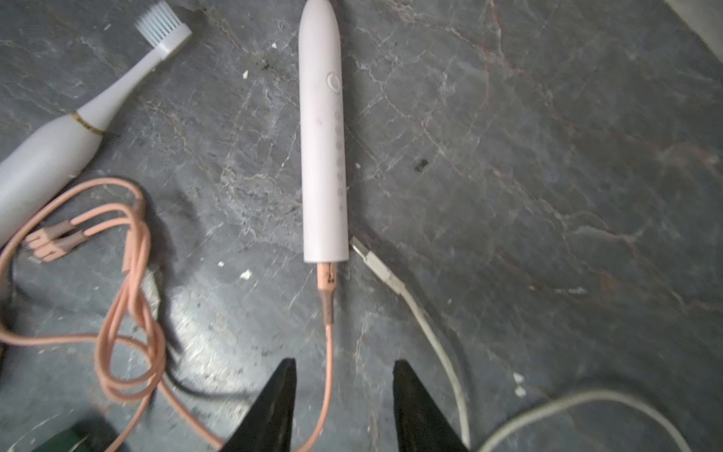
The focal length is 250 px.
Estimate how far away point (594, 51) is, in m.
0.149
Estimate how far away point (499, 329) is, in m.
0.145
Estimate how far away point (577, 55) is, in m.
0.149
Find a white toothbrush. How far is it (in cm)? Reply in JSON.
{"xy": [320, 44], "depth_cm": 13.2}
